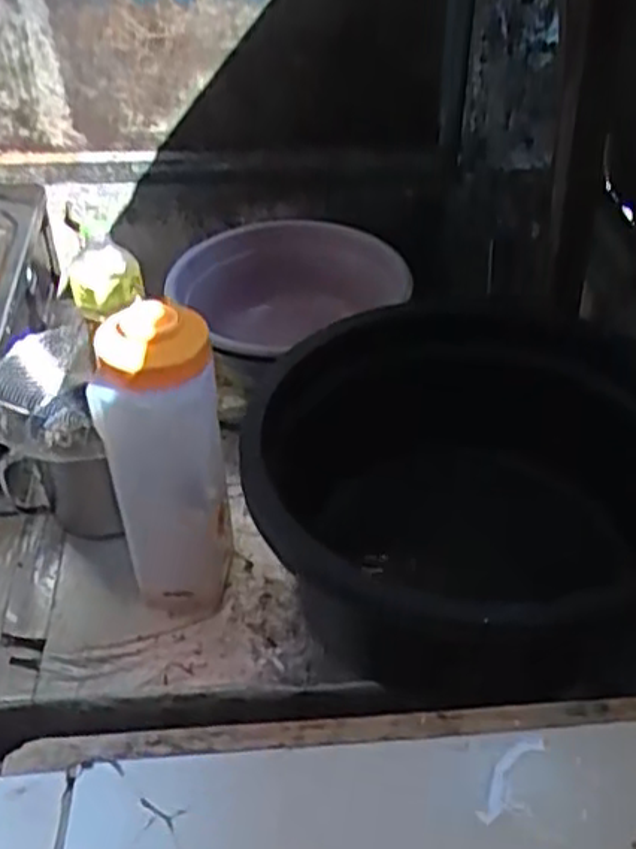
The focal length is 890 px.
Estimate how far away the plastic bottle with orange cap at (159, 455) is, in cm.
83.3
